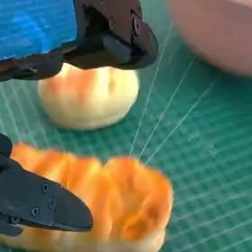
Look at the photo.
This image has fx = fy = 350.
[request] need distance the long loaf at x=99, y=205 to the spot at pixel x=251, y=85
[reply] about 21.2 cm
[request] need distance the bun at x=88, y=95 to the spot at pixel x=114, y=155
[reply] about 4.9 cm
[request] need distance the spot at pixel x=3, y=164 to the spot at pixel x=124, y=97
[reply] about 17.9 cm
